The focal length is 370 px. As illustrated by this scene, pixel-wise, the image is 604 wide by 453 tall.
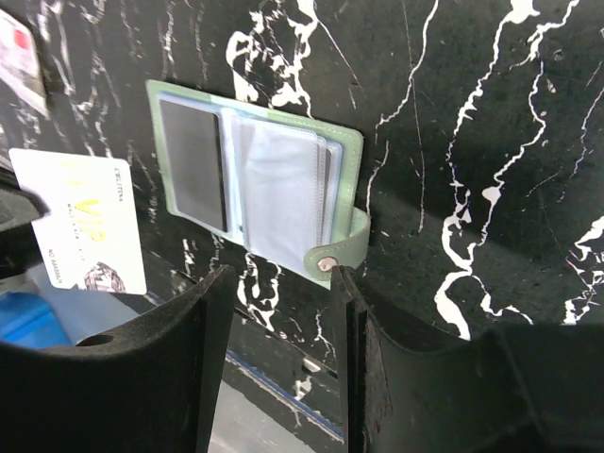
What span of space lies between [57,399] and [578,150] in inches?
6.49

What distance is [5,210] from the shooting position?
0.575 ft

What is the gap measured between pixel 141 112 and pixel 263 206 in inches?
5.14

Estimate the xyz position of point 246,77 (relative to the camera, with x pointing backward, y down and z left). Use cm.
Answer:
(-20.5, -8.4, 3.1)

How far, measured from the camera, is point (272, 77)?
0.641 feet

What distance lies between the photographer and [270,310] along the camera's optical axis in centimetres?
29.3

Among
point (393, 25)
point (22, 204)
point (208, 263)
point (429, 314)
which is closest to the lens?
point (393, 25)

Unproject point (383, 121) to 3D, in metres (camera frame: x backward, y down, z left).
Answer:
(-0.171, -0.050, -0.037)

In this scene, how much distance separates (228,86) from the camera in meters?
0.21

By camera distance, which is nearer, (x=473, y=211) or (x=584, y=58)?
(x=584, y=58)

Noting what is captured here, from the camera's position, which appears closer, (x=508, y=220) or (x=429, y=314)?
(x=508, y=220)

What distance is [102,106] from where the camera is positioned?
0.30m

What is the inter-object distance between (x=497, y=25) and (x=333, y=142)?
8.2 centimetres

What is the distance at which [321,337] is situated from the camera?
270mm

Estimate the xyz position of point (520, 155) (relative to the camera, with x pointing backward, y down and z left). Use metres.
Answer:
(-0.145, -0.029, -0.086)

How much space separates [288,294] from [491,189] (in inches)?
6.27

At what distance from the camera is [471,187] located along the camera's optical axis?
0.16m

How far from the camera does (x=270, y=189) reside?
217 millimetres

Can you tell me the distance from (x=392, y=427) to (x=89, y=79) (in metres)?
0.34

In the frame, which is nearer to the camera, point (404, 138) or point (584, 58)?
point (584, 58)

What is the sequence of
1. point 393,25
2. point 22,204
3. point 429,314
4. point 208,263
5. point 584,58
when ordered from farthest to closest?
point 208,263 → point 429,314 → point 22,204 → point 393,25 → point 584,58

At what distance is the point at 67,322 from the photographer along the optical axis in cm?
72.5

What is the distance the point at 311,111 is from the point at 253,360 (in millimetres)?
249
